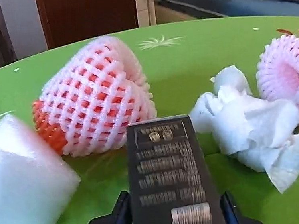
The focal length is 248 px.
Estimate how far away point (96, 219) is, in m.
0.097
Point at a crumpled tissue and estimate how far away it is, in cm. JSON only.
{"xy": [254, 127], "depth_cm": 13.5}
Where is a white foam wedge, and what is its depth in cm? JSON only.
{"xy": [18, 190], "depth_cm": 10.3}
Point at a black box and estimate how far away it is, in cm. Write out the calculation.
Position in the image: (174, 178)
Opposite edges: (129, 204), (218, 193)
Size in the image = √((218 - 129)² + (204 - 193)²) = 90 px
Real size ≈ 4.1 cm
Distance from the camera = focal length · real size / size in the image = 248 · 4.1 / 90 = 11.3 cm
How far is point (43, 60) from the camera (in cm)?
34.4
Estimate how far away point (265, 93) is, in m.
0.203
